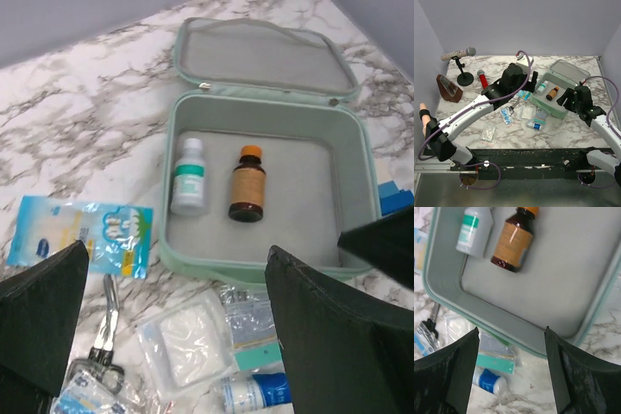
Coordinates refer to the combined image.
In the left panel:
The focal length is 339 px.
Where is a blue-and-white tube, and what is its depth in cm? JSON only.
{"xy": [253, 394], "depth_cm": 36.3}
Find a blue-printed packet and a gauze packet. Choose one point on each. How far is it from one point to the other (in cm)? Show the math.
Blue-printed packet: pixel (78, 232), depth ≈ 42.5 cm
Gauze packet: pixel (184, 342), depth ≈ 38.5 cm
Difference in the image plane ≈ 18.2 cm
Depth difference = 42.5 - 38.5 = 4.0 cm
Total distance = √(difference in the image plane² + depth difference²) = √(18.2² + 4.0²) = 18.6 cm
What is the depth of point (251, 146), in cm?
45.7
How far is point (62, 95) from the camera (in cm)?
51.3
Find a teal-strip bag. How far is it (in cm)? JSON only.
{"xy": [258, 349], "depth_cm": 39.3}
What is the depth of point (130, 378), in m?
0.386
